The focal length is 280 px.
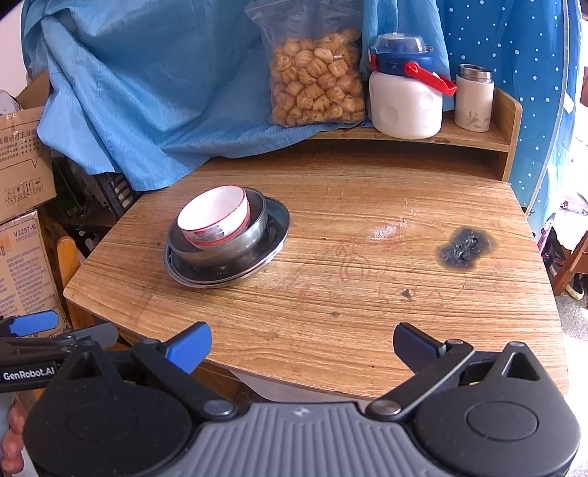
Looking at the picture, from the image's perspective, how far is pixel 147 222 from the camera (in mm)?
469

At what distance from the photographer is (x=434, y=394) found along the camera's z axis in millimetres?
57

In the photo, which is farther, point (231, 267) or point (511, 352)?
point (231, 267)

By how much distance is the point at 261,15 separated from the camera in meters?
0.38

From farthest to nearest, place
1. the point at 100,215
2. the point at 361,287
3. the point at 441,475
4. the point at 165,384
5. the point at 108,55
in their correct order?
the point at 100,215 > the point at 108,55 > the point at 361,287 > the point at 165,384 > the point at 441,475

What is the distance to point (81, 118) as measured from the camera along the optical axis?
0.38 m

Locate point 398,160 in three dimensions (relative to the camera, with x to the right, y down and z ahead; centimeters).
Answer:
(18.7, -14.3, 47.6)

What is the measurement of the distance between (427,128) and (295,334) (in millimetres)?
334

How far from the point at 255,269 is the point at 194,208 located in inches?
4.61

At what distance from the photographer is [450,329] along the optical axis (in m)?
0.23

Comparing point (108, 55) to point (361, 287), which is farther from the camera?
point (108, 55)

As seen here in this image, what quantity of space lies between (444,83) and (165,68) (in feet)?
1.58

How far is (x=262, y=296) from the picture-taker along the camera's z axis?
30.6 centimetres

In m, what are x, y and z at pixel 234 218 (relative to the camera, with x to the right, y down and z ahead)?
(-0.064, -0.022, 0.302)

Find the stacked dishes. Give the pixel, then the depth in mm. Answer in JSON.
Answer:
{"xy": [226, 239], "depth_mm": 300}

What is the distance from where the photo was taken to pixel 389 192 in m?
0.41

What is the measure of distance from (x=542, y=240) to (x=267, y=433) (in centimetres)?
71.5

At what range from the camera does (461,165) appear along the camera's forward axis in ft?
1.43
